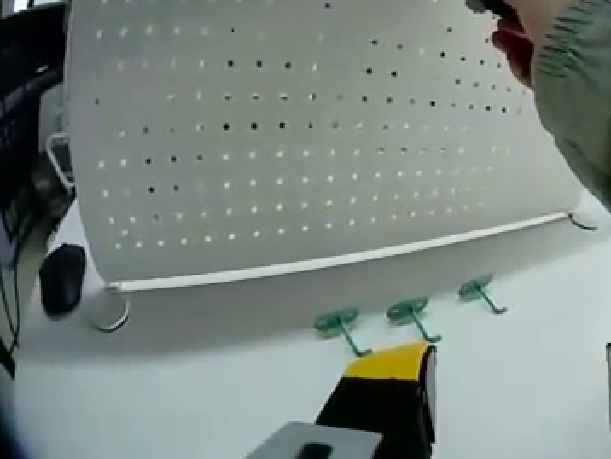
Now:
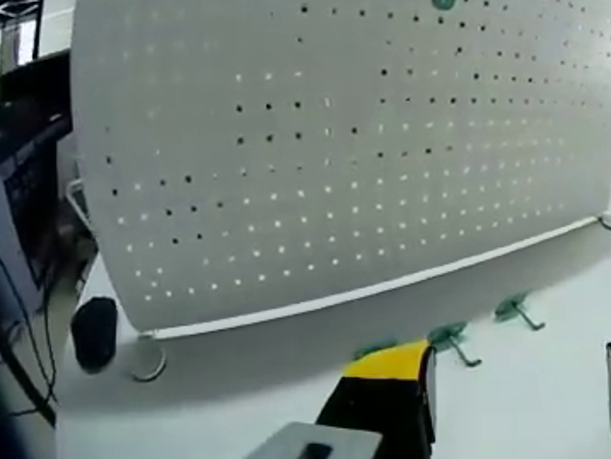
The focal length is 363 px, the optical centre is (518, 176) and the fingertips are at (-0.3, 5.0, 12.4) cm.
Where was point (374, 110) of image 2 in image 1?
[360, 80]
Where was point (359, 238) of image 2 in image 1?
[331, 206]
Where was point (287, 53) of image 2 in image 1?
[283, 14]
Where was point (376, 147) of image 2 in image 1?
[357, 117]
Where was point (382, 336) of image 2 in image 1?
[344, 306]
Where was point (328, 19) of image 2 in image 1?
out of view
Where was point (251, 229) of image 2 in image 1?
[226, 186]
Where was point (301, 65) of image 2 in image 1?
[294, 27]
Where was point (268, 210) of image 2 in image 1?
[246, 169]
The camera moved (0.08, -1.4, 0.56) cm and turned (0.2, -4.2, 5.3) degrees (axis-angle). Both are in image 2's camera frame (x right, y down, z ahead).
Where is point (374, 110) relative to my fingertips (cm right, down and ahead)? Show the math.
In image 1: (360, 80)
Lens distortion: too large to triangulate
Depth by eye ≈ 29.7 cm
Right of the camera ≈ -12.7 cm
Down from the camera ≈ -5.9 cm
From the fingertips = (right, down, depth) − fingertips = (-12.7, -5.9, 29.7) − (-0.3, 5.0, 12.4) = (-12.4, -10.9, 17.3) cm
Between the fingers? no
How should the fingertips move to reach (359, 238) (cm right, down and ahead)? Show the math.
In image 1: (331, 206)
Lens distortion: significant, but it mostly cancels in the depth
With the camera's turn undone = (331, 206) rotated by (-0.2, 4.2, -5.3) degrees = (367, 222)
Parallax in y = 222 − 238 = -16 px
Pixels from centre = 222 − 176 = 46 px
Depth = (focal length × move down − pixels from centre × move ahead) / parallax = (363 × (-1.4) − 46 × 0.56) / (-16) = (-508.2 − 25.76) / (-16) = -533.96 / (-16) = 33.4 cm
Right of the camera ≈ -15.9 cm
Down from the camera ≈ 6.1 cm
From the fingertips = (right, down, depth) − fingertips = (-15.9, 6.1, 33.4) − (-0.3, 5.0, 12.4) = (-15.6, 1.1, 21.0) cm
Between the fingers? no
